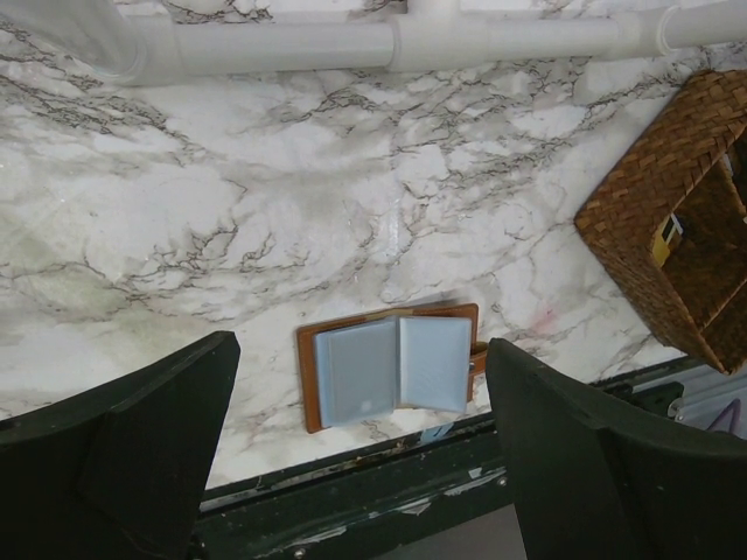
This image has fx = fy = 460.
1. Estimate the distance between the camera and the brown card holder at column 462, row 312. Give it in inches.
15.3 inches
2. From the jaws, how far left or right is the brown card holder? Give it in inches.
right by 3.1 inches
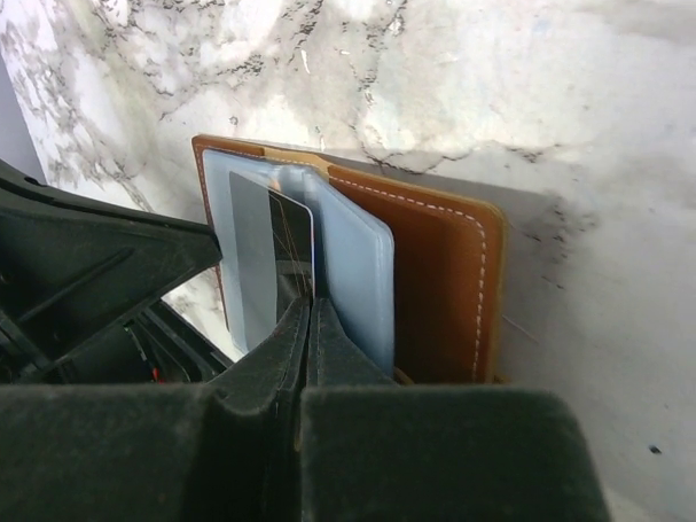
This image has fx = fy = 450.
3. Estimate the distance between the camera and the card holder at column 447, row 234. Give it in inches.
4.2 inches
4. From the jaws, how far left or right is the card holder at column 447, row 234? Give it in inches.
right by 1.3 inches
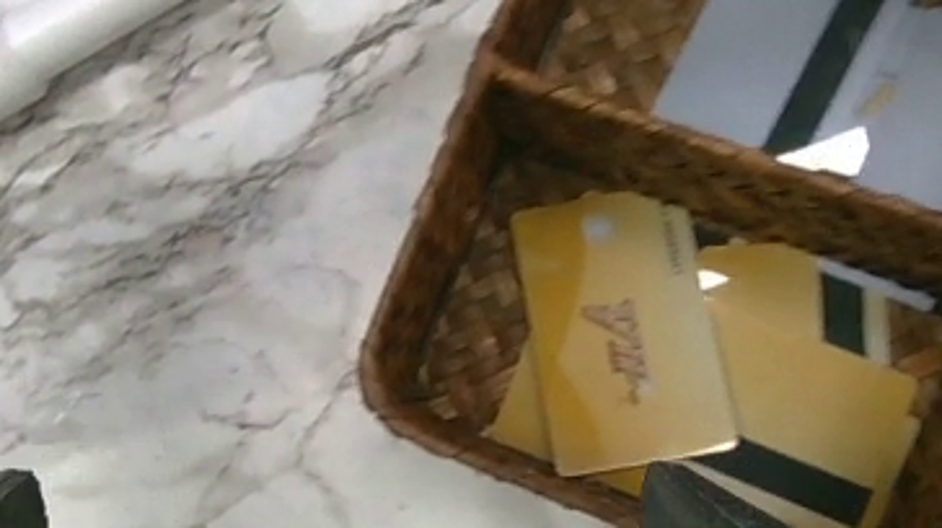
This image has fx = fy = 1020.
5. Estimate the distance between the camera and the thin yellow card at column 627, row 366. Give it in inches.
12.3 inches
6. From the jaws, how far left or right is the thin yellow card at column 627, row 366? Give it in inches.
right by 3.3 inches
